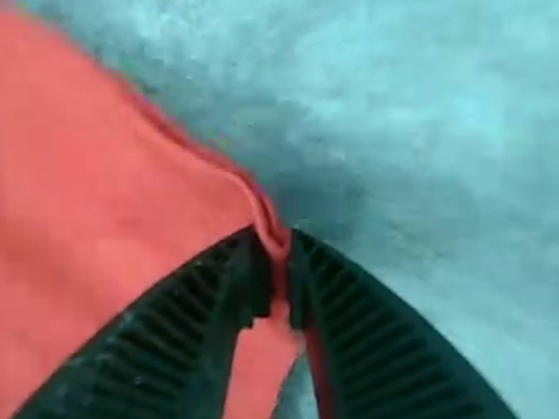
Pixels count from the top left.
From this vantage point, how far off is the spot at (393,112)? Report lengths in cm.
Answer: About 13.6 centimeters
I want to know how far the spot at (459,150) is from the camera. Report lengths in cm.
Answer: About 13.9 centimeters
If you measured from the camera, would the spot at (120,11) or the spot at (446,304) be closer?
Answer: The spot at (120,11)
